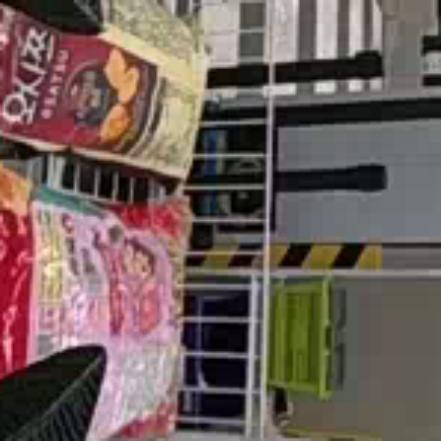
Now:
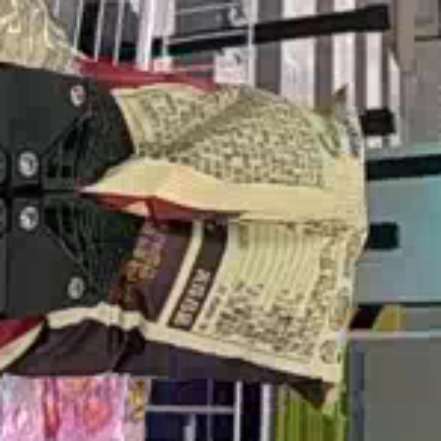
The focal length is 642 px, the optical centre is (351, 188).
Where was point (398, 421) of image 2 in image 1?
[378, 355]
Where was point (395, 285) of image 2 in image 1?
[380, 226]
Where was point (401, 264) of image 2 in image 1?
[386, 205]
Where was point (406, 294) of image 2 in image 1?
[391, 235]
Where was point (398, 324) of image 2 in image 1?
[379, 263]
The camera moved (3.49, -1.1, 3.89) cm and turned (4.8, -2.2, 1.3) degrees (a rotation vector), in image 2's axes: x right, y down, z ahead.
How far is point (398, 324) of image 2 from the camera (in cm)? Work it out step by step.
Same point in image 1: (379, 263)
Lens distortion: small
Corrected for the turn = (379, 263) rotated by (-4.8, 2.2, -1.3) degrees = (407, 317)
Parallax in x = 407 - 398 = 9 px, too small to triangulate
Estimated depth ≈ 208.7 cm
